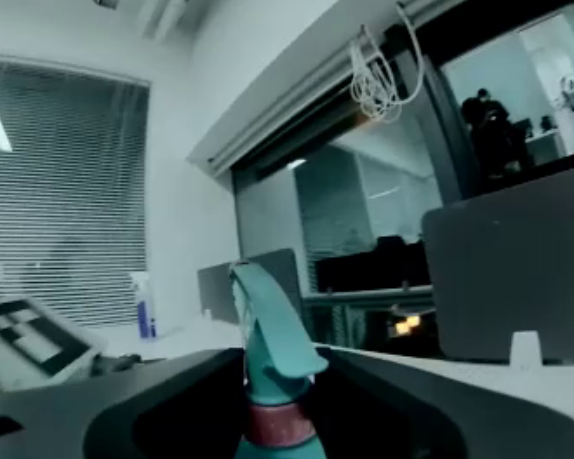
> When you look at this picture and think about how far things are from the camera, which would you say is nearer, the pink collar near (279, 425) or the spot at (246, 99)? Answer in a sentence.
Weighing the pink collar near (279, 425) against the spot at (246, 99) for camera distance, the nearer is the pink collar near (279, 425).
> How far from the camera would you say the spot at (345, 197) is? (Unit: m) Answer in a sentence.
From the viewpoint of this photo, the spot at (345, 197) is 1.480 meters away.
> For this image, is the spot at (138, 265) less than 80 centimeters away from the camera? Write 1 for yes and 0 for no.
0
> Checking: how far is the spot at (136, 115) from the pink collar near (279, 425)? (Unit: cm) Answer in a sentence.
The pink collar near (279, 425) lies at a distance from the spot at (136, 115) of about 189.9 centimeters.
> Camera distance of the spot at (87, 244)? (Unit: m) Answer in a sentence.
Seen from the camera, the spot at (87, 244) lies at a depth of 1.225 meters.
